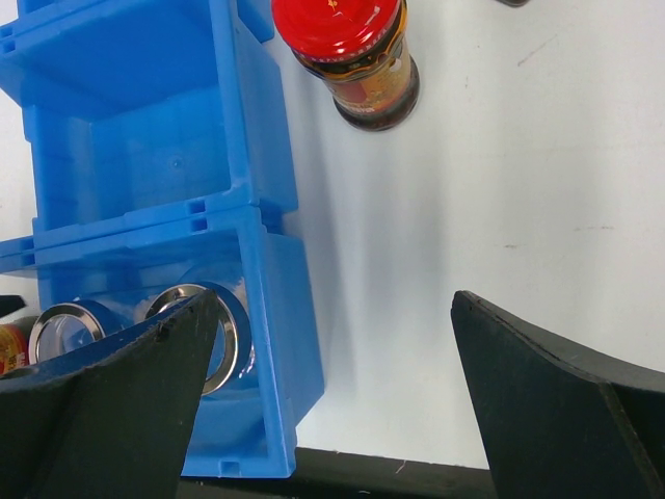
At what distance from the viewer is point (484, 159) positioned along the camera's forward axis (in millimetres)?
299

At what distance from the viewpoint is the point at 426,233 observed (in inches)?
12.20

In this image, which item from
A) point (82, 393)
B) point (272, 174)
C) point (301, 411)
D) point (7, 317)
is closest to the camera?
point (82, 393)

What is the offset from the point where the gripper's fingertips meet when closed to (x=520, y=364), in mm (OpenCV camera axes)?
(44, 9, -56)

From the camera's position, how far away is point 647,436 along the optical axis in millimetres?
56

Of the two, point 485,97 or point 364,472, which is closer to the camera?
point 485,97

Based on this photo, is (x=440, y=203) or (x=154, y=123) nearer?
(x=440, y=203)

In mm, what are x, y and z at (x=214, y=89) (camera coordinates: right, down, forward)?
(-110, -145, 362)

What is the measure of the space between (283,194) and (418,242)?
4.29 inches

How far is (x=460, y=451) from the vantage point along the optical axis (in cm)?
30.1

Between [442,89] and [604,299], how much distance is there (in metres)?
0.19

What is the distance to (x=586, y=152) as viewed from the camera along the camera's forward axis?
28.1 centimetres

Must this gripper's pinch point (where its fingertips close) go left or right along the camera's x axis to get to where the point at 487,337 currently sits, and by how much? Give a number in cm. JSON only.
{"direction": "right", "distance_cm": 4.4}

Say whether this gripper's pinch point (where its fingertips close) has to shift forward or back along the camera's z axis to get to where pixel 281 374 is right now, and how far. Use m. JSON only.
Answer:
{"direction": "forward", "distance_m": 0.077}

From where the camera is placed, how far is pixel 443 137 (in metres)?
0.31

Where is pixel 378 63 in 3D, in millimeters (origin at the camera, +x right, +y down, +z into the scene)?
(22, -101, 216)

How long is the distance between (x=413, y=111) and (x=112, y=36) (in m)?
0.22

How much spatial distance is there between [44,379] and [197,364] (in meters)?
0.06

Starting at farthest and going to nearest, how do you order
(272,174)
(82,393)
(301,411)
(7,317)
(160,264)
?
(7,317) > (160,264) > (272,174) > (301,411) > (82,393)

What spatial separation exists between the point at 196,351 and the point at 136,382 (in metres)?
0.04

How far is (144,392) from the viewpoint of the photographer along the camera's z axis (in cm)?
9.4

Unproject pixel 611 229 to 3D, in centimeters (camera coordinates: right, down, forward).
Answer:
(18.8, -1.6, 27.6)

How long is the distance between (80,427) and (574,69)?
34.1cm

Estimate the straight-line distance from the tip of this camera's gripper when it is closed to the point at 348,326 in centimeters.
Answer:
18.2

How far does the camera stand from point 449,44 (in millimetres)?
308

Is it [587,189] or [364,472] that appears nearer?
[587,189]

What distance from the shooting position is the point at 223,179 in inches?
14.05
